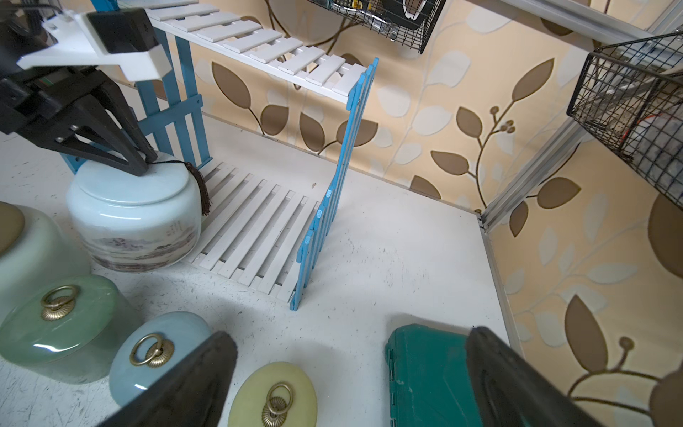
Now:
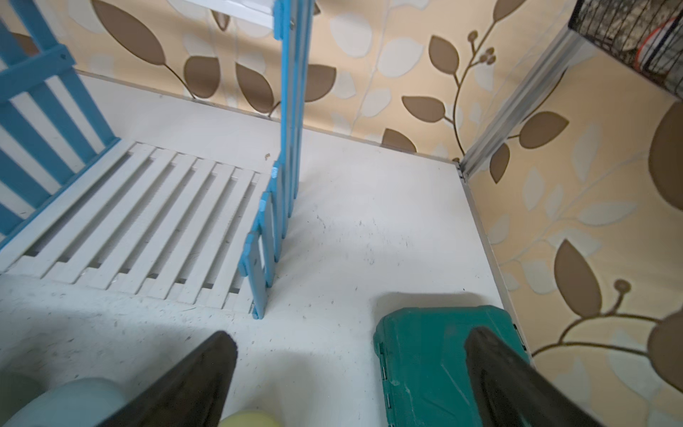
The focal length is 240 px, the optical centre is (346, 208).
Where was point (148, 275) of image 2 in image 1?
[220, 259]
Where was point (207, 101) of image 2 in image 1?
[273, 138]
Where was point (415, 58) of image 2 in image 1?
[444, 122]
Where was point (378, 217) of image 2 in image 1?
[400, 249]
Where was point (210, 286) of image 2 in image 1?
[261, 276]
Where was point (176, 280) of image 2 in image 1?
[238, 266]
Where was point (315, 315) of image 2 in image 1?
[338, 318]
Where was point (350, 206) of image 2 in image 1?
[377, 236]
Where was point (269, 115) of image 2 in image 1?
[318, 153]
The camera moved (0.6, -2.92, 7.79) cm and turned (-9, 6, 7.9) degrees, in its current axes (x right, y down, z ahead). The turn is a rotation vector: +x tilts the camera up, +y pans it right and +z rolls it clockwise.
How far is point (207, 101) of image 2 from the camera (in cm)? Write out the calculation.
Match in image 1: (273, 138)
Lens distortion: small, but non-square pixels can throw off triangulation
Estimated depth ≈ 50.8 cm
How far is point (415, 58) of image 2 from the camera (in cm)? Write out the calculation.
Match in image 1: (444, 122)
Lens distortion: small, but non-square pixels can throw off triangulation
Estimated depth ≈ 46.2 cm
